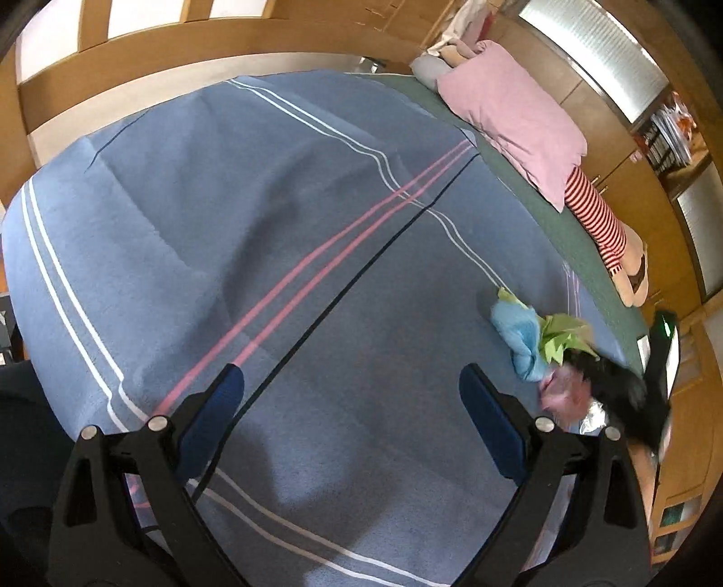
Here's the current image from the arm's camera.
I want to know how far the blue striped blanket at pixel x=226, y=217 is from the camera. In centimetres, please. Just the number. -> 18.5
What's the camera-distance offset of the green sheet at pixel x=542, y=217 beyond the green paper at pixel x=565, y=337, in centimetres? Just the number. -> 29.4
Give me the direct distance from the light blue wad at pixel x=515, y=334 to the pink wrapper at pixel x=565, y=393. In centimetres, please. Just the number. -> 10.4
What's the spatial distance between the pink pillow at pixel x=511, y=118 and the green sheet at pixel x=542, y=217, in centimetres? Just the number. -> 30.1
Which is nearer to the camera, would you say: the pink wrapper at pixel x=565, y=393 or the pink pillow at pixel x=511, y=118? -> pink wrapper
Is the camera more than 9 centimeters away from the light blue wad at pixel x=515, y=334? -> Yes
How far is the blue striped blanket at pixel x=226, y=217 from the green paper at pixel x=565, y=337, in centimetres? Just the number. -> 31.6
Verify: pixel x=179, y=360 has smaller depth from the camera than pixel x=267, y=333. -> Yes
